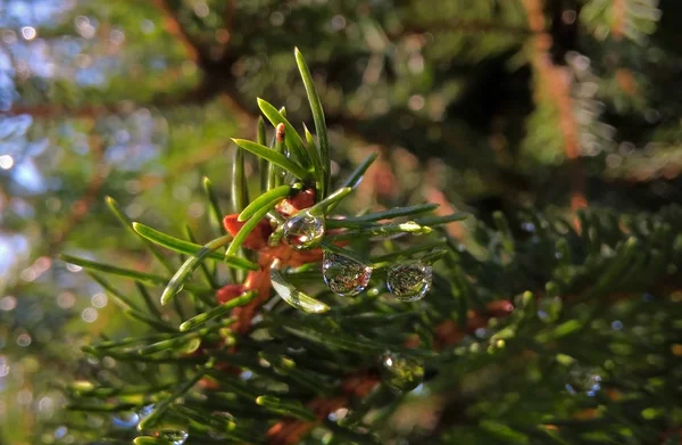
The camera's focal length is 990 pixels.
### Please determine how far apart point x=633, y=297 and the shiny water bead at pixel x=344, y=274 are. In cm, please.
5.3 cm

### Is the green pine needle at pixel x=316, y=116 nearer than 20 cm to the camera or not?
yep

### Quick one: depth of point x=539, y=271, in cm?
12.5 cm

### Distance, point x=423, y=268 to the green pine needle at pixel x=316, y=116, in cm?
1.8 cm

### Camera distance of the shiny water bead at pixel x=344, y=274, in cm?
9.2 cm

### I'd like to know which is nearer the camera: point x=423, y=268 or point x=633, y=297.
point x=423, y=268

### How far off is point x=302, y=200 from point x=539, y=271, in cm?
4.4 cm

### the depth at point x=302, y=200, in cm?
9.4 cm

